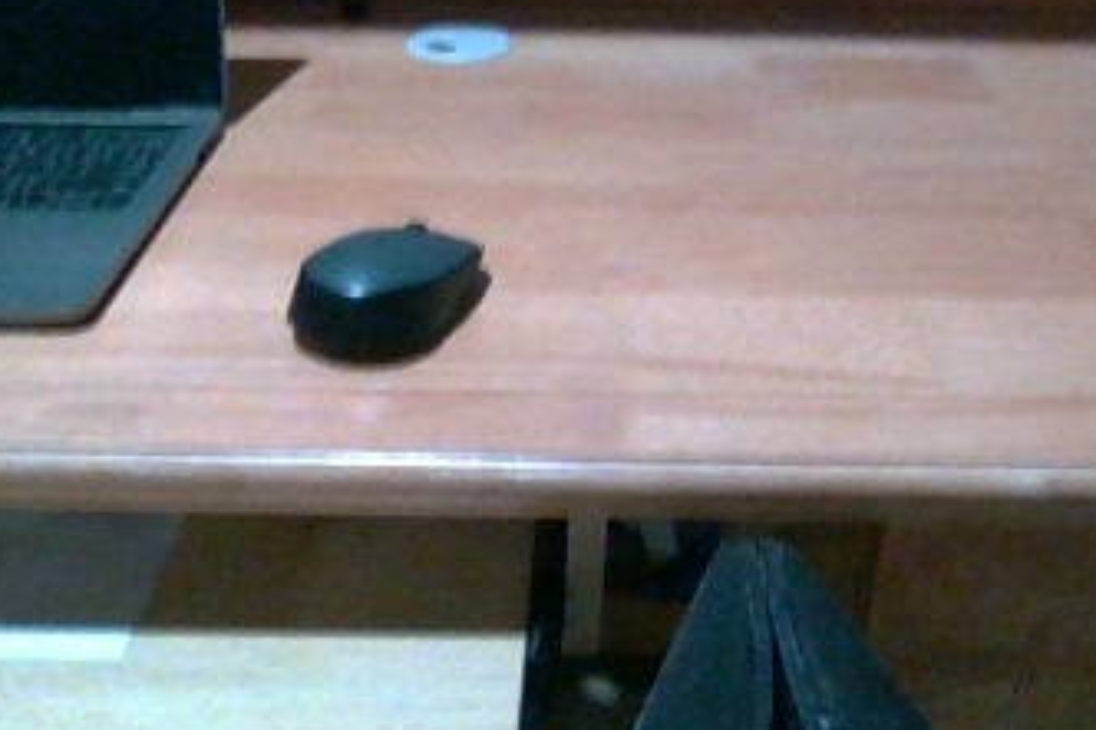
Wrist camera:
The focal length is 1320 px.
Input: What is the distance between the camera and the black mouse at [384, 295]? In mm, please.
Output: 475
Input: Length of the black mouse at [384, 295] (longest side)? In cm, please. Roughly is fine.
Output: 8
